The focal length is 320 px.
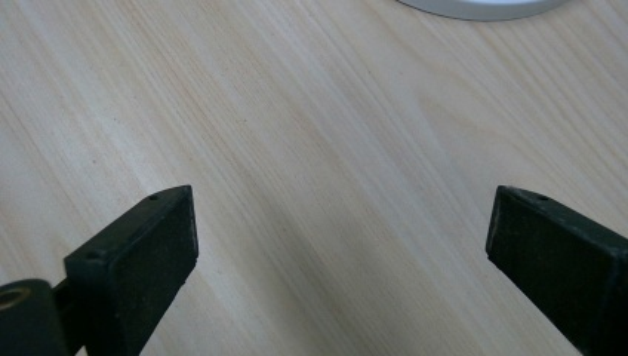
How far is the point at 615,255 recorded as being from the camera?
5.8cm

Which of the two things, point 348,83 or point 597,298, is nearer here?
point 597,298

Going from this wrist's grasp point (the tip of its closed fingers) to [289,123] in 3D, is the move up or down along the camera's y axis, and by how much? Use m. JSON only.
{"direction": "up", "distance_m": 0.032}

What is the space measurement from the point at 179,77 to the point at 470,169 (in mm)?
148

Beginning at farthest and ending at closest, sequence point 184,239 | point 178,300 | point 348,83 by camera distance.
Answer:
point 348,83
point 178,300
point 184,239

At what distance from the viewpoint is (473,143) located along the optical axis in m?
0.16

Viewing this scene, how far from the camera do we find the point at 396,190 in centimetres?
15.3

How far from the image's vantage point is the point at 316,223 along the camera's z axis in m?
0.15

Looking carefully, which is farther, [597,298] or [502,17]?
[502,17]

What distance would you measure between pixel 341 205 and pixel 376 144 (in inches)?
1.35

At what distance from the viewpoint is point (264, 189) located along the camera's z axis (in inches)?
5.84

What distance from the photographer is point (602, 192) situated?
0.16 m

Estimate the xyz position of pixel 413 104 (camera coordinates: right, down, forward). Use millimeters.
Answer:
(50, -36, 161)

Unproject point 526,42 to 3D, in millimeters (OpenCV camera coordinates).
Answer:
(114, -73, 171)

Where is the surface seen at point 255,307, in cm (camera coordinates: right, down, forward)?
(-2.5, 5.7, 14.0)

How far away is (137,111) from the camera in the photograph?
0.491ft

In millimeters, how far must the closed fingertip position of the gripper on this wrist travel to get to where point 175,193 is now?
53

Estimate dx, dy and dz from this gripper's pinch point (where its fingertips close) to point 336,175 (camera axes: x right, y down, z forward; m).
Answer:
(0.002, -0.007, 0.039)

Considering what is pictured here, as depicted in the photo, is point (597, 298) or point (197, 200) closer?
point (597, 298)

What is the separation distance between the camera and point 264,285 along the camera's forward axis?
14.1cm

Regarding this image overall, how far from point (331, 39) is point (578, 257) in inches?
5.45

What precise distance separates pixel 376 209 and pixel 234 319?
7.9 centimetres

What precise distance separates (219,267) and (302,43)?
0.375ft

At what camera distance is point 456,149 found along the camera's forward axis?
0.16m

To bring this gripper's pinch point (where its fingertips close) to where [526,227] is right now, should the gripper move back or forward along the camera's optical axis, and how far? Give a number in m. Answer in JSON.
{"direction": "back", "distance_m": 0.034}

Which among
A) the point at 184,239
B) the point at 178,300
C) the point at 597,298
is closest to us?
the point at 597,298

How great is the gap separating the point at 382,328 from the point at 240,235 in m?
0.08
